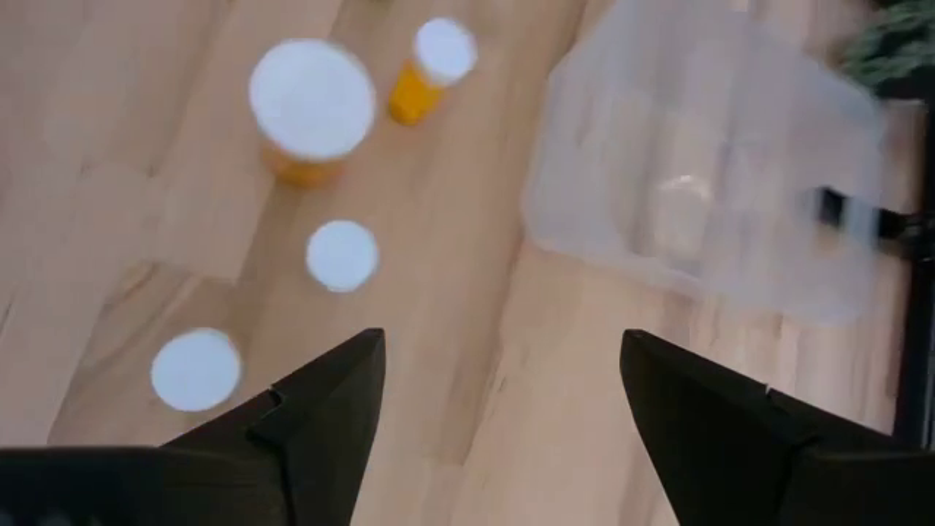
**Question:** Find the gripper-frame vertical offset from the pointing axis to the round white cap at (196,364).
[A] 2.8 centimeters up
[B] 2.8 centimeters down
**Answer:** [B]

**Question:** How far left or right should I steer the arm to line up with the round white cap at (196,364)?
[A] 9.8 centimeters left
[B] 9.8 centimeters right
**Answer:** [A]

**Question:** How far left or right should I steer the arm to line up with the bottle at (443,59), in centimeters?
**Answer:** 2.0 centimeters left

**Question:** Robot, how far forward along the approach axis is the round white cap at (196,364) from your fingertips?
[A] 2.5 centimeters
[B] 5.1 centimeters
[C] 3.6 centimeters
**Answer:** [C]

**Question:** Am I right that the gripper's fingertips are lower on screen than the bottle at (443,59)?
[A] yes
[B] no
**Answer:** [A]

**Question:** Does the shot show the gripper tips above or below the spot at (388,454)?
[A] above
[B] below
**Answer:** [A]

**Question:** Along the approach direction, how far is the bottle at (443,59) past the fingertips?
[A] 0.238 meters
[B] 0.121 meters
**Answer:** [B]

